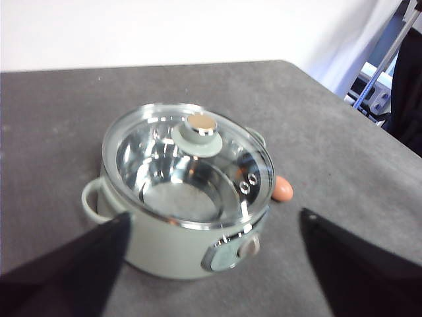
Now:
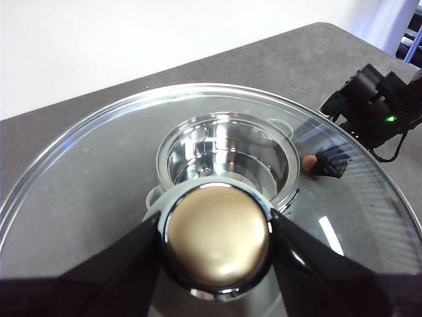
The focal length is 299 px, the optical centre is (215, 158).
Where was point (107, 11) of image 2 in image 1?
out of view
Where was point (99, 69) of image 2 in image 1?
[46, 45]
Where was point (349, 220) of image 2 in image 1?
hidden
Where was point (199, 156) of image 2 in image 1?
[156, 156]
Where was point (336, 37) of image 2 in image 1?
[297, 76]
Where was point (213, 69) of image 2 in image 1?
[176, 77]
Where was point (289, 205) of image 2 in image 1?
[255, 222]
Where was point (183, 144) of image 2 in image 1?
[140, 137]
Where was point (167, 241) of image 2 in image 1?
moved
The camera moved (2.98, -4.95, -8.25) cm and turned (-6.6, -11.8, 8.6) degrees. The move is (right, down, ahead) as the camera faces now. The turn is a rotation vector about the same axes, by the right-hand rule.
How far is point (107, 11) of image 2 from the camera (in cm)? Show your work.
Same point in image 1: out of view, so can't triangulate
Estimated depth ≈ 71.2 cm
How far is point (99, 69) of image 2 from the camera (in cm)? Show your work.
Same point in image 1: (46, 45)
Lens distortion: small
With the camera's turn undone = (46, 45) rotated by (6.6, 11.8, -8.6) degrees = (98, 38)
Shift in y = 38 - 69 = -31 px
Pixels from centre = 38 - 158 = -120 px
Depth = (focal length * move down - pixels from centre * move ahead) / shift = (299 * (-4.95) - (-120) * (-8.25)) / (-31) = (-1480.05 - 990) / (-31) = -2470.05 / (-31) = 79.7 cm
